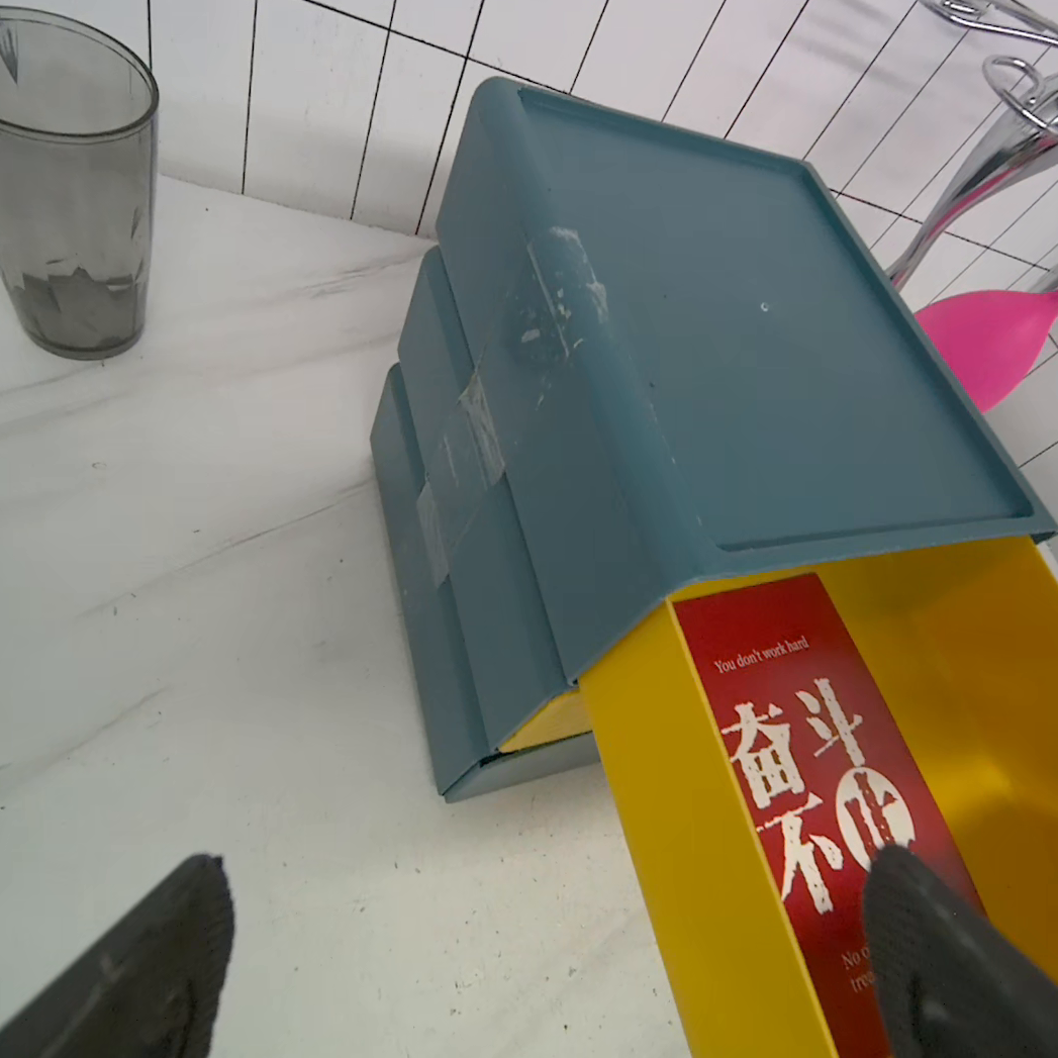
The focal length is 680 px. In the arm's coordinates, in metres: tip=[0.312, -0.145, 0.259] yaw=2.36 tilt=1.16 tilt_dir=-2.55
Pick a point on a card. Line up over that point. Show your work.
Card: at (822, 796)
Spot straight below the gripper: (279, 980)
Error right in the image ≈ 0.149 m
Error up in the image ≈ 0.045 m
Image right, in the arm's axes = (cos(yaw), sin(yaw)) = (cos(2.36), sin(2.36)) = (-0.710, 0.704)
Image up, in the arm's axes = (-sin(yaw), cos(yaw)) = (-0.704, -0.710)
Move = error right * image right + error up * image up = 0.149 * (-0.710, 0.704) + 0.045 * (-0.704, -0.710) = (-0.137, 0.073) m
Target = tip + move = (0.312, -0.145) + (-0.137, 0.073) = (0.175, -0.072) m
Distance to move = sqrt((-0.137)^2 + 0.073^2) = 0.155 m
Lined up already (within 0.02 m)? 0.155 >= 0.02, so no
